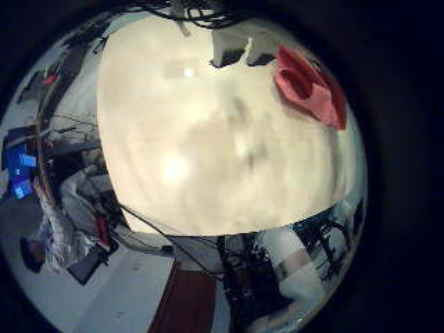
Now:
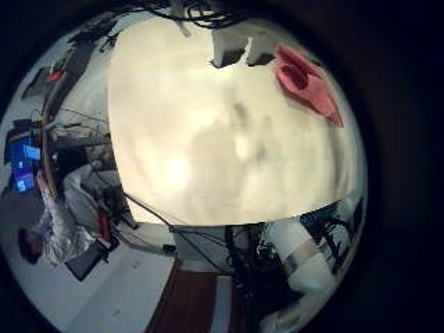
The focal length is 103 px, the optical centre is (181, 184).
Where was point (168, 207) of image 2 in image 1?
[162, 216]
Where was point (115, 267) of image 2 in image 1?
[116, 269]
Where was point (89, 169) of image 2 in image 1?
[84, 176]
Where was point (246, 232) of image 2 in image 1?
[240, 235]
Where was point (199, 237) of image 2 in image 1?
[194, 242]
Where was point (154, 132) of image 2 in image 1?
[144, 147]
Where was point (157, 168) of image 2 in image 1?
[149, 183]
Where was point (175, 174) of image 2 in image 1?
[167, 189]
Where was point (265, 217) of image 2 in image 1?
[257, 227]
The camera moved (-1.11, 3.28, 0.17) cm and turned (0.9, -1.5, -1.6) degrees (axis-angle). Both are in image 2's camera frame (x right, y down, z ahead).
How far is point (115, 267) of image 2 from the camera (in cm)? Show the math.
Same point in image 1: (116, 269)
Lens distortion: too large to triangulate
Estimated depth ≈ 117.0 cm
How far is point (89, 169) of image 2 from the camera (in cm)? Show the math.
Same point in image 1: (84, 176)
Lens distortion: too large to triangulate
Estimated depth ≈ 67.2 cm
